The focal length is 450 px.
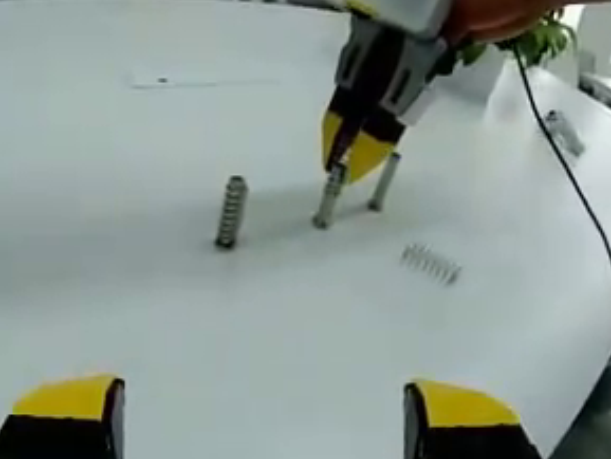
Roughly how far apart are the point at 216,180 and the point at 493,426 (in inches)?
13.70

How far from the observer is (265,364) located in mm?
260

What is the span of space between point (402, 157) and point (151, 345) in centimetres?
40.0

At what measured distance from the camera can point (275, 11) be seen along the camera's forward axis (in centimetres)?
114.3

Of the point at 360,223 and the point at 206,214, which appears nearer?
the point at 206,214

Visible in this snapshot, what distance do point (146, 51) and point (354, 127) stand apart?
1.532 ft

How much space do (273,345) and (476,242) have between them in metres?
0.254

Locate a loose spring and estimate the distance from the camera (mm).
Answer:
(430, 265), 378 mm

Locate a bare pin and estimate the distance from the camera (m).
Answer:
(383, 182), 0.413 m

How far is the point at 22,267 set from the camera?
0.842ft

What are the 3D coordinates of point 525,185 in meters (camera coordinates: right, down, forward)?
(0.318, -0.056, 0.588)

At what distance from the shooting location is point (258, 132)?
0.503m

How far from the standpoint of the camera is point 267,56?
0.759 meters

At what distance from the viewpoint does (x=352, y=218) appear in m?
0.408

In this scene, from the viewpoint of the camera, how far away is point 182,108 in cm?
50.5

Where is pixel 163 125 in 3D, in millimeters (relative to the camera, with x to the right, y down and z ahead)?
(-154, -111, 460)

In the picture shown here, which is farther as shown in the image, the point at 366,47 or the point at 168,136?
the point at 168,136

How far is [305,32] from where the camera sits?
1.004 m

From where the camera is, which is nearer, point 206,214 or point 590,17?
point 206,214
